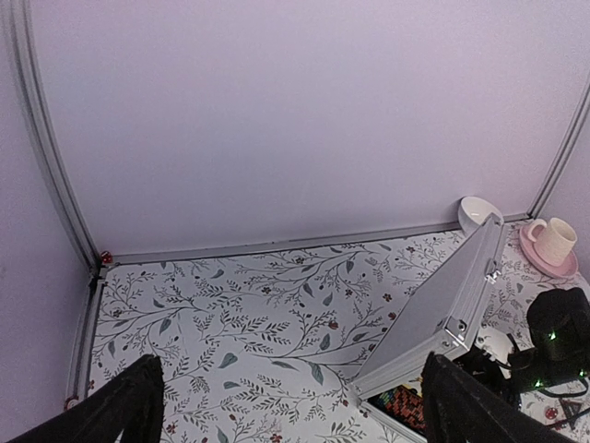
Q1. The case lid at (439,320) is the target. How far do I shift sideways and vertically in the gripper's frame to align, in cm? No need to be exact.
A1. Right 13 cm, down 10 cm.

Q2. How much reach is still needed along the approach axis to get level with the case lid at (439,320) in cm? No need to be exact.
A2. About 12 cm.

